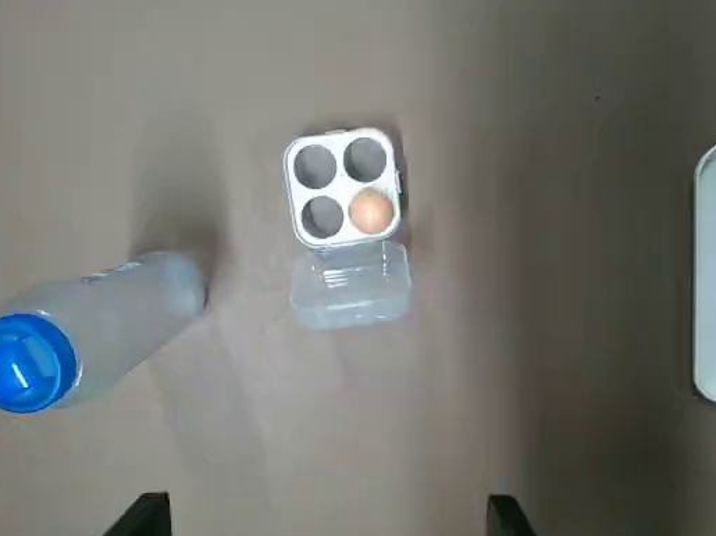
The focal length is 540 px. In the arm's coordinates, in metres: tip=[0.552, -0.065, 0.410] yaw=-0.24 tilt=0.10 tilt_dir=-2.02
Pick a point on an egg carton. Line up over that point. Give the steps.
Egg carton: pixel (328, 167)
Where the gripper would land: (363, 312)
Error right in the picture: about -0.036 m
Error up in the picture: about 0.118 m
Picture right, in the arm's axes = (cos(yaw), sin(yaw)) = (cos(-0.24), sin(-0.24)) = (0.971, -0.238)
Picture up, in the arm's axes = (-sin(yaw), cos(yaw)) = (0.238, 0.971)
Move = error right * picture right + error up * picture up = -0.036 * (0.971, -0.238) + 0.118 * (0.238, 0.971) = (-0.007, 0.123) m
Goal = tip + move = (0.552, -0.065) + (-0.007, 0.123) = (0.545, 0.058) m
Distance to move = sqrt((-0.007)^2 + 0.123^2) = 0.123 m
Lined up already (within 0.02 m)? 0.123 >= 0.02, so no
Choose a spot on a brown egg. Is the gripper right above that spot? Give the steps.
Brown egg: pixel (373, 213)
Where the gripper would land: (363, 312)
Error right in the picture: about 0.006 m
Error up in the picture: about 0.076 m
Picture right, in the arm's axes = (cos(yaw), sin(yaw)) = (cos(-0.24), sin(-0.24)) = (0.971, -0.238)
Picture up, in the arm's axes = (-sin(yaw), cos(yaw)) = (0.238, 0.971)
Move = error right * picture right + error up * picture up = 0.006 * (0.971, -0.238) + 0.076 * (0.238, 0.971) = (0.024, 0.072) m
Goal = tip + move = (0.552, -0.065) + (0.024, 0.072) = (0.576, 0.007) m
Distance to move = sqrt(0.024^2 + 0.072^2) = 0.076 m
Lined up (within 0.02 m)? 0.076 >= 0.02, so no
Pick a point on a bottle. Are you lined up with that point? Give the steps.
Bottle: pixel (60, 342)
Where the gripper would land: (363, 312)
Error right in the picture: about -0.183 m
Error up in the picture: about 0.003 m
Picture right, in the arm's axes = (cos(yaw), sin(yaw)) = (cos(-0.24), sin(-0.24)) = (0.971, -0.238)
Picture up, in the arm's axes = (-sin(yaw), cos(yaw)) = (0.238, 0.971)
Move = error right * picture right + error up * picture up = -0.183 * (0.971, -0.238) + 0.003 * (0.238, 0.971) = (-0.177, 0.046) m
Goal = tip + move = (0.552, -0.065) + (-0.177, 0.046) = (0.375, -0.019) m
Distance to move = sqrt((-0.177)^2 + 0.046^2) = 0.183 m
Lined up (within 0.02 m)? 0.183 >= 0.02, so no
